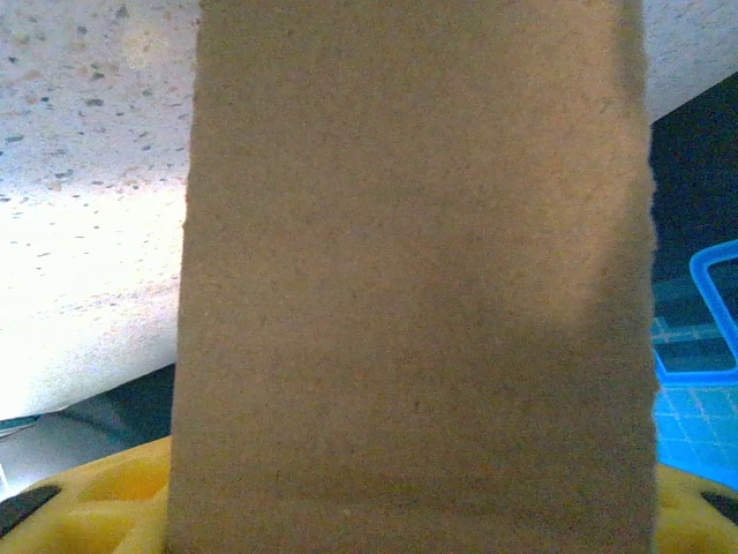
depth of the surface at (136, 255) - 19cm
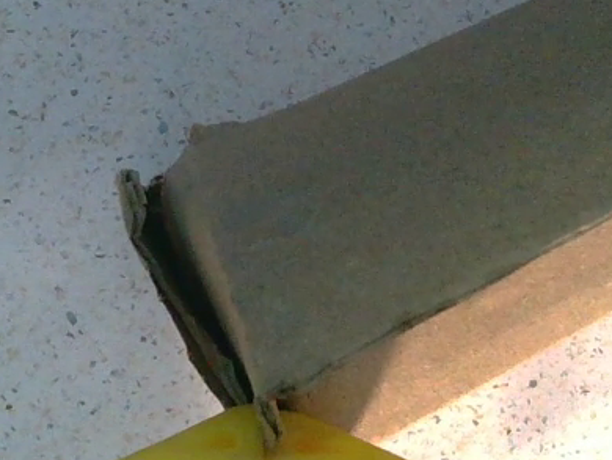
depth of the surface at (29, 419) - 23cm
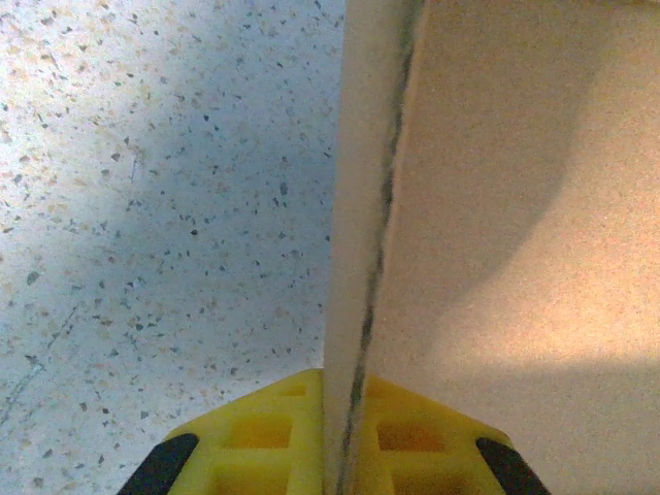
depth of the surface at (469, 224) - 10cm
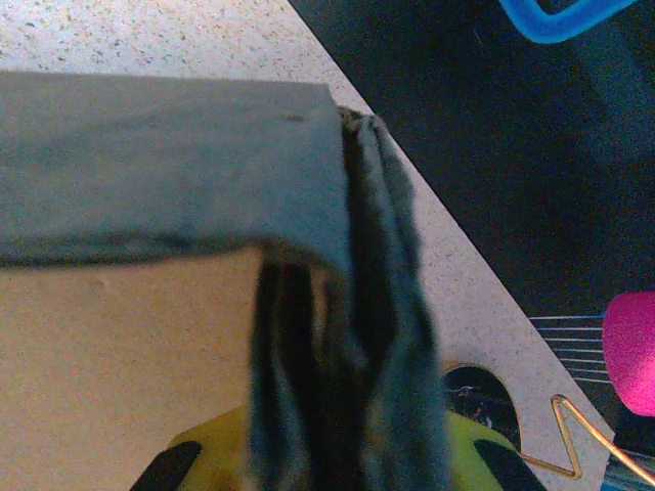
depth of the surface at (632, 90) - 25cm
